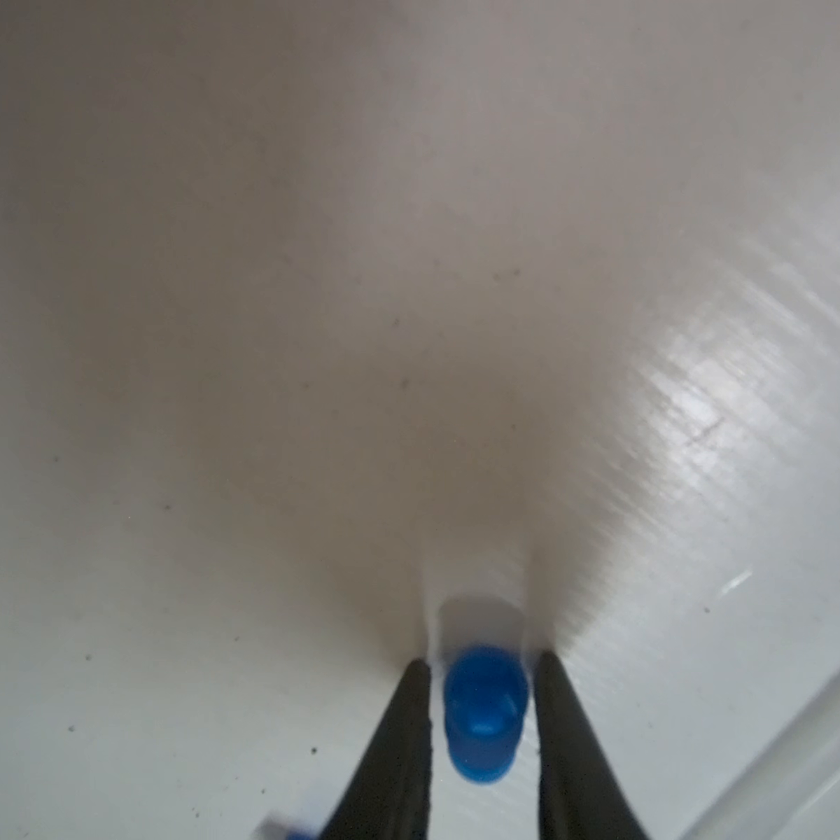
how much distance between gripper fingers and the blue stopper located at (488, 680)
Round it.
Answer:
It measures 1cm.
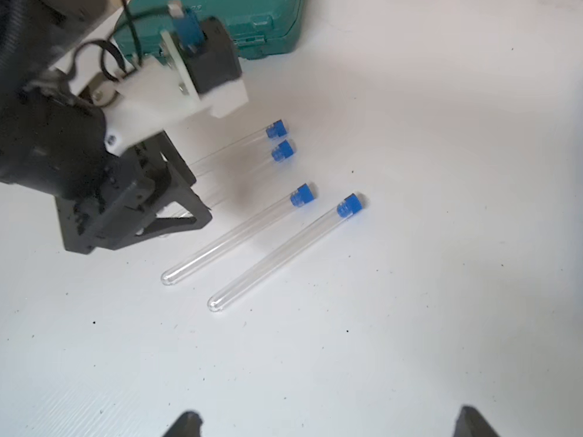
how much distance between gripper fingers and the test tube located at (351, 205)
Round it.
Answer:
It measures 28cm.
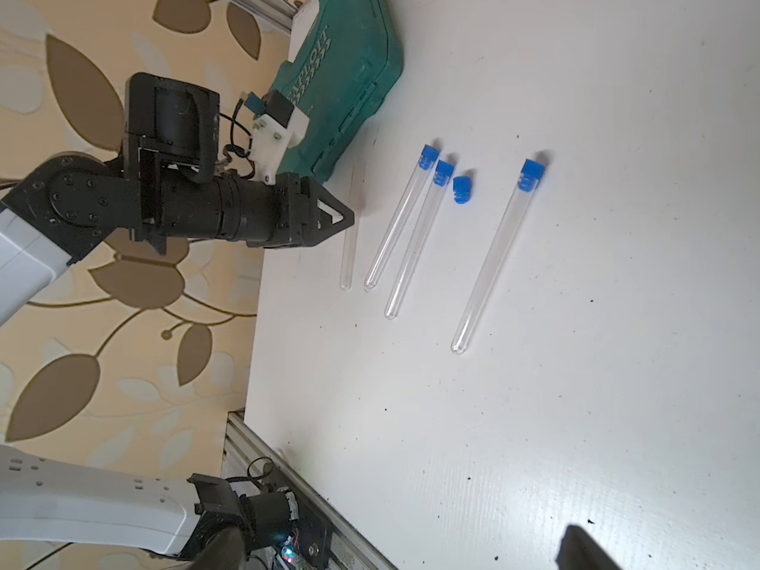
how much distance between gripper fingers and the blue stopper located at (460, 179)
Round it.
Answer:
It measures 33cm.
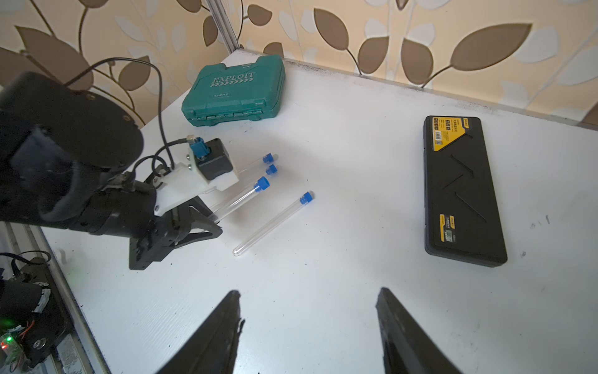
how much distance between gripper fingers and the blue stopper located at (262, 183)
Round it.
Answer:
It measures 28cm.
